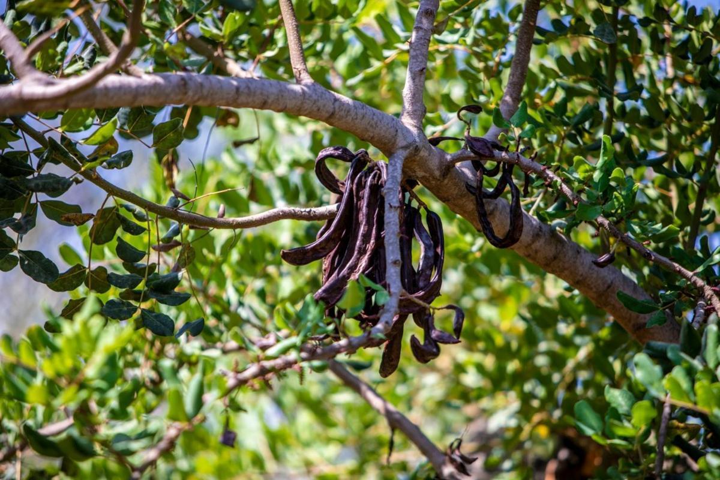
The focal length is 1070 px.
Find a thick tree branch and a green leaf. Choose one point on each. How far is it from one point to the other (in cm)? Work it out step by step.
Thick tree branch: pixel (544, 248), depth ≈ 124.2 cm
Green leaf: pixel (47, 184), depth ≈ 107.5 cm
Difference in the image plane ≈ 53.2 cm
Depth difference = 124.2 - 107.5 = 16.7 cm
Total distance = √(difference in the image plane² + depth difference²) = √(53.2² + 16.7²) = 55.8 cm
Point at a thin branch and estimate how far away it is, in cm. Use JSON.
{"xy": [188, 216], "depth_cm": 110.7}
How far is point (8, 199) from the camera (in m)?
1.136
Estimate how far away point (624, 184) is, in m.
1.123
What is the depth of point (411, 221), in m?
1.116
